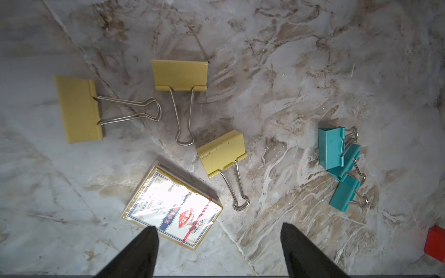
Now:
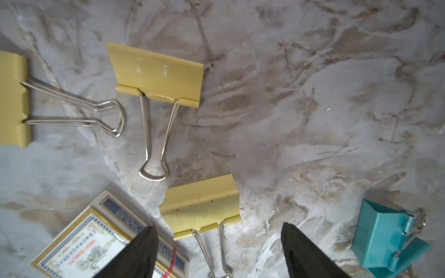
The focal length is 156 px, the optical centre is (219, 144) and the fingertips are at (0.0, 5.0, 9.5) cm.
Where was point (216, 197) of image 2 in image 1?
[231, 140]
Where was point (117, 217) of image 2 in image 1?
[170, 172]
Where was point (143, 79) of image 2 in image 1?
[171, 79]
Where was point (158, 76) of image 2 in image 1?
[180, 75]
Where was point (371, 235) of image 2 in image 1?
[325, 147]
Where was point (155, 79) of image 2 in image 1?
[178, 77]
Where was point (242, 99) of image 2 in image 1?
[231, 80]
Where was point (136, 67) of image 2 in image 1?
[167, 72]
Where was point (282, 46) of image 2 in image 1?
[248, 42]
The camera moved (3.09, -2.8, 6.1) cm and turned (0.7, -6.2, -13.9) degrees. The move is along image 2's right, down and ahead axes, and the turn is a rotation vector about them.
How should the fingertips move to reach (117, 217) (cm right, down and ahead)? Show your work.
In image 1: (170, 172)
Lens distortion: small
With the camera's turn undone = (170, 172) rotated by (-0.7, 6.2, 13.9) degrees = (182, 163)
Disparity in x = 182 − 117 = 65 px
Pixels from centre = 182 − 219 = -37 px
Depth = (focal length × move right − pixels from centre × move ahead) / disparity = (156 × 3.09 − (-37) × 6.1) / 65 = (482.04 − (-225.7)) / 65 = 707.74 / 65 = 10.9 cm
Right of the camera ≈ -7.1 cm
Down from the camera ≈ 4.8 cm
Offset = (right, down, depth) − fingertips = (-7.1, 4.8, 10.9) − (0.0, 5.0, 9.5) = (-7.1, -0.2, 1.4) cm
Between the fingers? no
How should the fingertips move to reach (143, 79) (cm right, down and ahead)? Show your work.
In image 1: (171, 79)
Lens distortion: small
With the camera's turn undone = (171, 79) rotated by (-0.7, 6.2, 13.9) degrees = (205, 75)
Disparity in x = 205 − 143 = 62 px
Pixels from centre = 205 − 219 = -14 px
Depth = (focal length × move right − pixels from centre × move ahead) / disparity = (156 × 3.09 − (-14) × 6.1) / 62 = (482.04 − (-85.4)) / 62 = 567.44 / 62 = 9.2 cm
Right of the camera ≈ -4.5 cm
Down from the camera ≈ -3.6 cm
Offset = (right, down, depth) − fingertips = (-4.5, -3.6, 9.2) − (0.0, 5.0, 9.5) = (-4.5, -8.6, -0.3) cm
Between the fingers? no
